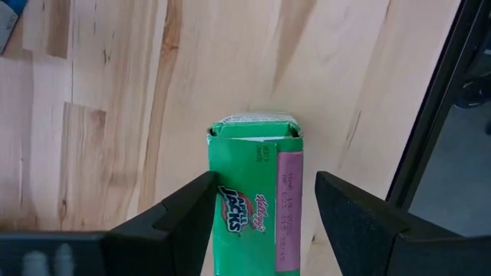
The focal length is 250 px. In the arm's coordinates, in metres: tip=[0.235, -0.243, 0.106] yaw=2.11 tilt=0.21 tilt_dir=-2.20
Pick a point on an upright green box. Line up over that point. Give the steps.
Upright green box: pixel (253, 169)
Where the gripper would land: (270, 183)
Offset right in the image ≈ -0.007 m
Offset up in the image ≈ 0.009 m
Image right, in the arm's axes = (cos(yaw), sin(yaw)) = (cos(2.11), sin(2.11)) = (-0.513, 0.858)
Image up, in the arm's axes = (-sin(yaw), cos(yaw)) = (-0.858, -0.513)
Move = offset right × image right + offset up × image up = -0.007 × (-0.513, 0.858) + 0.009 × (-0.858, -0.513) = (-0.004, -0.011) m
New position = tip + move = (0.235, -0.243) + (-0.004, -0.011) = (0.231, -0.254) m
Distance to move = √((-0.004)² + (-0.011)²) = 0.012 m
Lined up to begin with (within 0.02 m)? 0.012 < 0.02, so yes
